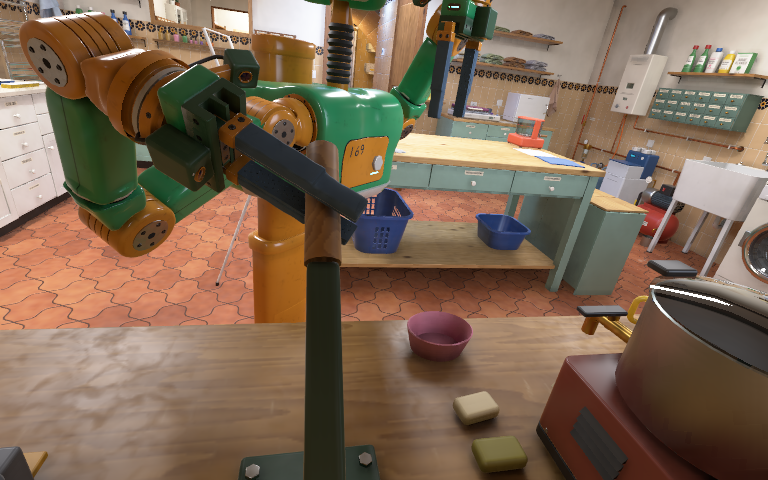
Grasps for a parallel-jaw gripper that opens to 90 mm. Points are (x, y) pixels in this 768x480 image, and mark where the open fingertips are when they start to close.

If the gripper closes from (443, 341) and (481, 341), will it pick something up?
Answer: Yes

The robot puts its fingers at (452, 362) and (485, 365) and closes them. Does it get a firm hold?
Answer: No

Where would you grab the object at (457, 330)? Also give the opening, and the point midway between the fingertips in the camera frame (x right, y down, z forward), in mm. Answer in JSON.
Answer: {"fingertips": [[405, 330], [452, 364]], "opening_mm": 90, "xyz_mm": [64, 157, 541]}

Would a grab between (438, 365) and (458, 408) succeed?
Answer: No

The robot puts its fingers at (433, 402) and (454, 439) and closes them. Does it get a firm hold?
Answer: No

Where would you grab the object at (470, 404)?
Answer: [[462, 389], [490, 436]]

